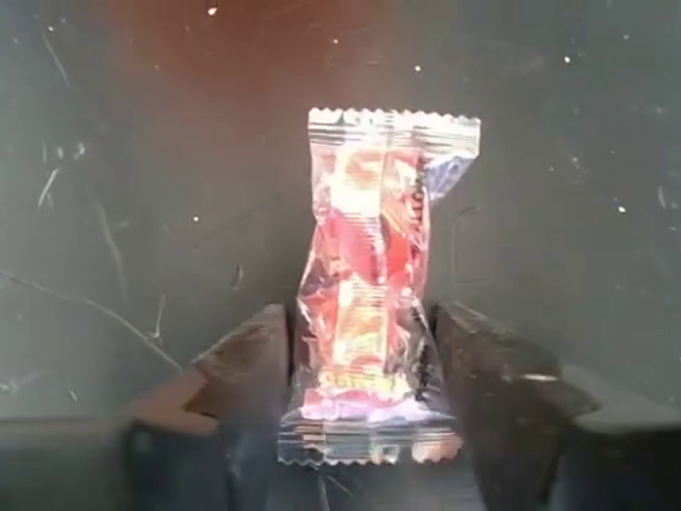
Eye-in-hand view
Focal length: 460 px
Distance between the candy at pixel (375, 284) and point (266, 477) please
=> I get 45 millimeters.
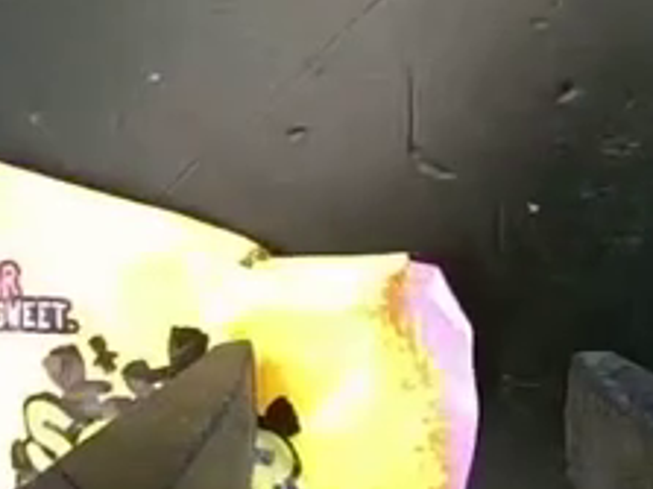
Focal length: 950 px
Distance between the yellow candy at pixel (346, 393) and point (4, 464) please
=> I get 45 millimeters.
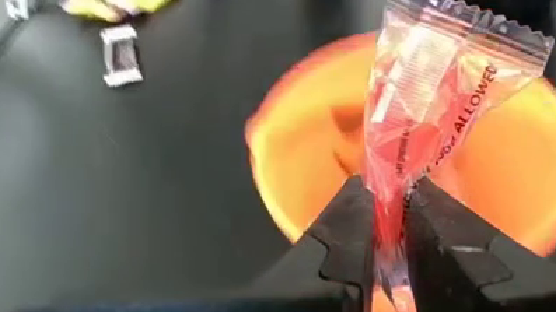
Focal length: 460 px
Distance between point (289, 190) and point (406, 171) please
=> I get 121 millimeters.
